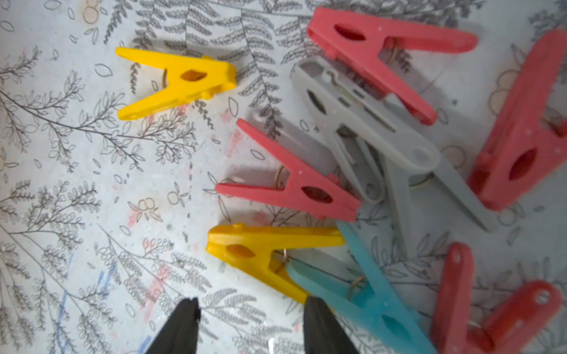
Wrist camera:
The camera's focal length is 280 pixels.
<question>Could you figure out which of the spot at [410, 24] and the spot at [80, 302] is farther away?
(1) the spot at [80, 302] (2) the spot at [410, 24]</question>
<answer>1</answer>
<question>camera to the spot at [304, 41] distance pls
(1) 6.0 centimetres (2) 21.8 centimetres (3) 11.5 centimetres</question>
<answer>3</answer>
<question>Find the distance between the spot at [187, 266] and the camera.
(1) 20.6 centimetres (2) 5.2 centimetres (3) 8.2 centimetres (4) 13.0 centimetres</question>
<answer>4</answer>
<question>What distance is the spot at [368, 297] from the camera at?
(1) 19.4 centimetres (2) 33.6 centimetres (3) 11.1 centimetres</question>
<answer>3</answer>
<question>What distance is there between the spot at [318, 194] and the spot at [368, 297]?
(1) 0.8 centimetres (2) 8.3 centimetres (3) 3.9 centimetres (4) 1.8 centimetres</question>
<answer>3</answer>
<question>What distance is there between the spot at [271, 187] and the spot at [80, 302]?
(1) 11.6 centimetres (2) 7.6 centimetres</question>
<answer>1</answer>
<question>how far away is the spot at [271, 187] from the camera in this shot
(1) 21.9 centimetres (2) 12.2 centimetres</question>
<answer>2</answer>
<question>Between the spot at [187, 266] and the spot at [410, 24], how far is it?
(1) 22.1 centimetres (2) 12.7 centimetres</question>
<answer>2</answer>
